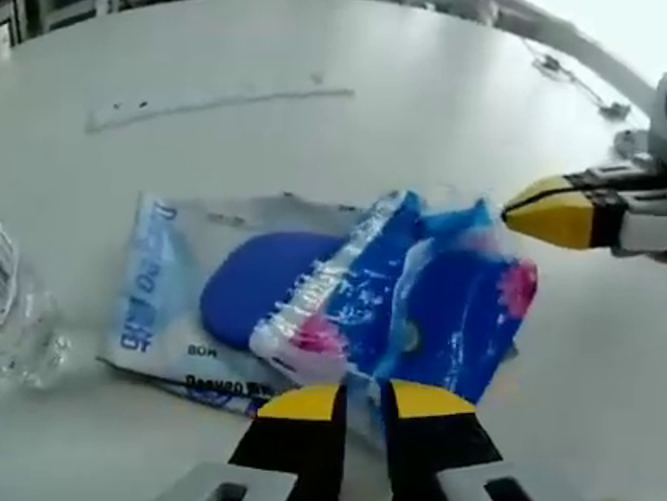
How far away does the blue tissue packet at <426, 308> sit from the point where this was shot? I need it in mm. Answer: 151 mm
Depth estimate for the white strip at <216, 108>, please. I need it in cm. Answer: 29.9 cm
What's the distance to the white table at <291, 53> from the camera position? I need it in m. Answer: 0.409 m
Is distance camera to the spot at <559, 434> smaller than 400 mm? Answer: yes
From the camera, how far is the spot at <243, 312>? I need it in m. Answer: 0.166 m
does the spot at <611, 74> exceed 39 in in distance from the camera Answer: yes
